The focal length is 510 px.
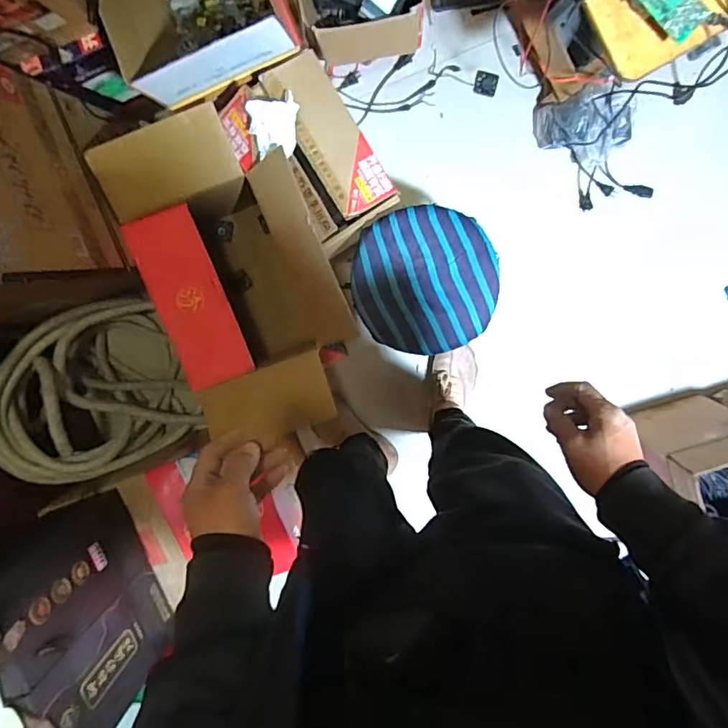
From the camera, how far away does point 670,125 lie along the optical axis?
108.1 centimetres

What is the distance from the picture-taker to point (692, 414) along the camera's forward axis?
3.783ft

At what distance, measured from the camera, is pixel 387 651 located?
0.363 m

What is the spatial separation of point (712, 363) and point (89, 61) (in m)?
1.538

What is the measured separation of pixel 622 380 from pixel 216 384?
978 millimetres

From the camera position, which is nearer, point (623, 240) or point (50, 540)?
point (50, 540)

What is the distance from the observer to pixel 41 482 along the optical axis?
119.0 cm

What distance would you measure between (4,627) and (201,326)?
582 mm

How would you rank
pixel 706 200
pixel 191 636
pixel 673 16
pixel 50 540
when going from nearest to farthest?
1. pixel 191 636
2. pixel 673 16
3. pixel 50 540
4. pixel 706 200

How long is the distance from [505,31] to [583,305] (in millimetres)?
656

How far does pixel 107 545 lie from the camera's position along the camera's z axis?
1.104 metres

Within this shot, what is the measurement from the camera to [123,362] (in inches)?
54.77

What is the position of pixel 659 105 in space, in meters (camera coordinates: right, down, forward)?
(0.671, -0.586, 1.072)

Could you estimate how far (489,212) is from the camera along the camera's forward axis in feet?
4.125

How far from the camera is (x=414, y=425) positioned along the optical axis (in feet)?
4.573

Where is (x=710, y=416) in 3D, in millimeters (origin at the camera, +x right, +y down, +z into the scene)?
(786, 116, 1103)

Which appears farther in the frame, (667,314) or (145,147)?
(667,314)

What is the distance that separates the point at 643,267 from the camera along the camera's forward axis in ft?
3.944

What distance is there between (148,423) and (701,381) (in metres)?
1.407

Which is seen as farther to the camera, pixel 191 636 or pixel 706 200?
pixel 706 200

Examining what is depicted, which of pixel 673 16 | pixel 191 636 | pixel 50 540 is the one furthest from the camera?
pixel 50 540

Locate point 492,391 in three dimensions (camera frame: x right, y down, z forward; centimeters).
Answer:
(32.8, 6.5, 126.5)

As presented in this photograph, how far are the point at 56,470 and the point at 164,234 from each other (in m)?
0.569
